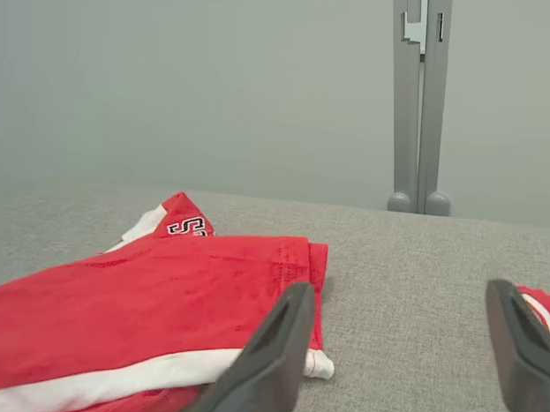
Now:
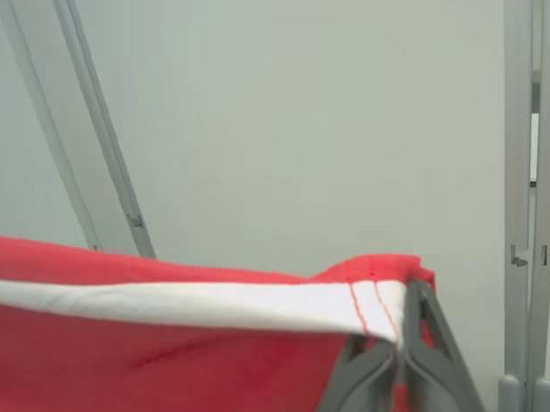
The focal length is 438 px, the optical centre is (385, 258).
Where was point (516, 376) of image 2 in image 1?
[407, 193]
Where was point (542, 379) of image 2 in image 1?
[434, 195]
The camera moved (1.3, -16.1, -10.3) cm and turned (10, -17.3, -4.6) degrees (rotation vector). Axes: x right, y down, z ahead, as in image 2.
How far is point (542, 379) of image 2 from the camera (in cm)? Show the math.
Match in image 1: (434, 195)
Lens distortion: small
Without the rotation = (434, 195) rotated by (-10, 17.3, 4.6) degrees = (578, 280)
Disparity in y = 280 − 379 = -99 px
Pixels from centre = 280 − 258 = 22 px
Depth = (focal length × move down − pixels from centre × move ahead) ÷ disparity = (438 × (-16.1) − 22 × (-10.3)) ÷ (-99) = (-7051.8 − (-226.6)) ÷ (-99) = -6825.2 ÷ (-99) = 68.9 cm
